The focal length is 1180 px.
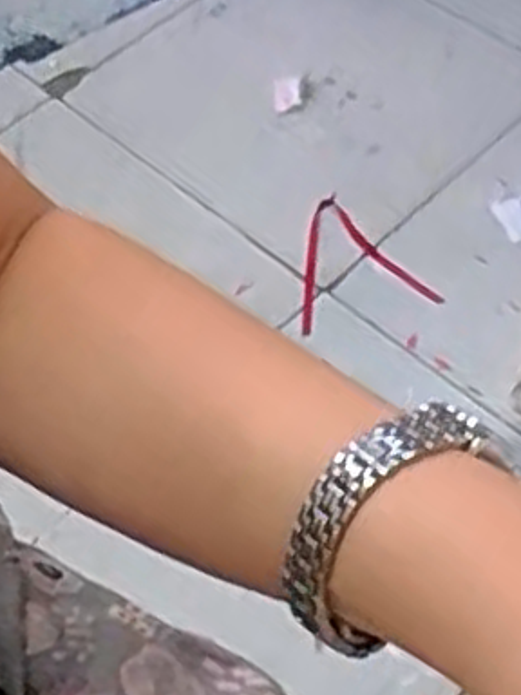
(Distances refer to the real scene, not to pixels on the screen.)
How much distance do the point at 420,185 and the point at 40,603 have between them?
973mm

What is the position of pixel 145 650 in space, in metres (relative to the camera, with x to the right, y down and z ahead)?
(-0.048, 0.125, 0.491)

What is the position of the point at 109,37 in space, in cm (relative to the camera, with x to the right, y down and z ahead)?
(-20.1, -41.2, 154.1)

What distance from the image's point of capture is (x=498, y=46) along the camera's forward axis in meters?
1.485

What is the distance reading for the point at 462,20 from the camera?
1526 millimetres

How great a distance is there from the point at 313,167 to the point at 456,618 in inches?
47.03

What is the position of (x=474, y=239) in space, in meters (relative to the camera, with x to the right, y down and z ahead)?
(0.245, -0.124, 1.353)

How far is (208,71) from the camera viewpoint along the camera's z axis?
1.470 metres

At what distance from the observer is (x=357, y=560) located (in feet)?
0.798

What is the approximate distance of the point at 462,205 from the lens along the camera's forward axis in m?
1.362

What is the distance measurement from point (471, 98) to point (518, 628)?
128.5 centimetres

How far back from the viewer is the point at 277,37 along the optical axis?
146.8 cm

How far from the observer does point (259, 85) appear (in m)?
1.437

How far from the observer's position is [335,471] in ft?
0.826

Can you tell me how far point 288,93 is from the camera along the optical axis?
142.7cm
